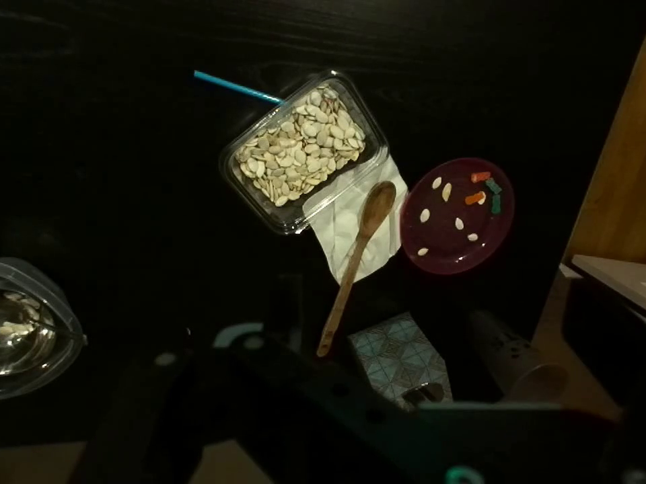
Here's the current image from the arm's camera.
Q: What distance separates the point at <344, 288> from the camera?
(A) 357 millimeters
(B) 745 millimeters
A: B
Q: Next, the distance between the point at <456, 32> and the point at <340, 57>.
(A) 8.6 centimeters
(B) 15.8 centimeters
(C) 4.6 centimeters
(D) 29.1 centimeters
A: B
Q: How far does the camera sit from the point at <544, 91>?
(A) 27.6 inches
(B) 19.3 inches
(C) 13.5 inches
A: A
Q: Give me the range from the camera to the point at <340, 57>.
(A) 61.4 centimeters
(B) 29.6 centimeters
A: A
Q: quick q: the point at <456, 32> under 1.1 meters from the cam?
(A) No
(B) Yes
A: B
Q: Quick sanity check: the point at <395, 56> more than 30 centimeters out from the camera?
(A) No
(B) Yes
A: B
